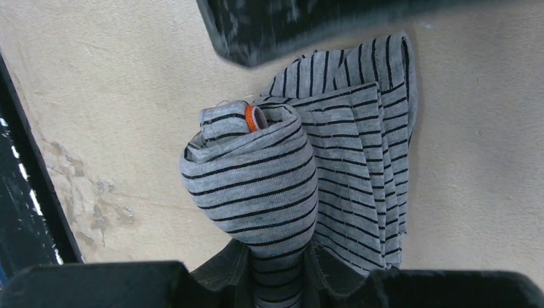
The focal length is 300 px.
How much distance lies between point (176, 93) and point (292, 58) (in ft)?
0.220

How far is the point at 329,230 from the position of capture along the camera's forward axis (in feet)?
0.463

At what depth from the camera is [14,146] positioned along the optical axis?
0.205 meters

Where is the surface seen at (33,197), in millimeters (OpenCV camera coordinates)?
(-165, 30, 212)

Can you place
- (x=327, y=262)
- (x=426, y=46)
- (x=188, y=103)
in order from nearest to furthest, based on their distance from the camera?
(x=327, y=262)
(x=426, y=46)
(x=188, y=103)

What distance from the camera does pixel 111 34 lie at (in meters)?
0.169

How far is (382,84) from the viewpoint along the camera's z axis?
0.417ft

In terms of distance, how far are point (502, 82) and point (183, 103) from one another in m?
0.154

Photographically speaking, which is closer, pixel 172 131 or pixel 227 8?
pixel 227 8

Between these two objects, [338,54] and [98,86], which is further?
[98,86]

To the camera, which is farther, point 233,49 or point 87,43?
point 87,43

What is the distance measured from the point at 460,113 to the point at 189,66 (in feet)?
0.443

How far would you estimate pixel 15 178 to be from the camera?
211 mm

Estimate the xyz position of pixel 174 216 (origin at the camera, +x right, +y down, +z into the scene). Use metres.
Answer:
(-0.061, 0.039, 0.188)

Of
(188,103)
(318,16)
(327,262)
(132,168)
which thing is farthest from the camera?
(132,168)

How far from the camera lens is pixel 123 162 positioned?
0.188m

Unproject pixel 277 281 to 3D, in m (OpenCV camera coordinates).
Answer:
(0.002, 0.047, 0.111)

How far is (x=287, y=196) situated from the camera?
0.105 m

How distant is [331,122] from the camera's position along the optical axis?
0.429 feet

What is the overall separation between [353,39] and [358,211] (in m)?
0.079

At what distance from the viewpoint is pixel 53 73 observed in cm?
18.5

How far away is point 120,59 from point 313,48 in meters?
0.108

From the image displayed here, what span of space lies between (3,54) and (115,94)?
8.1 centimetres
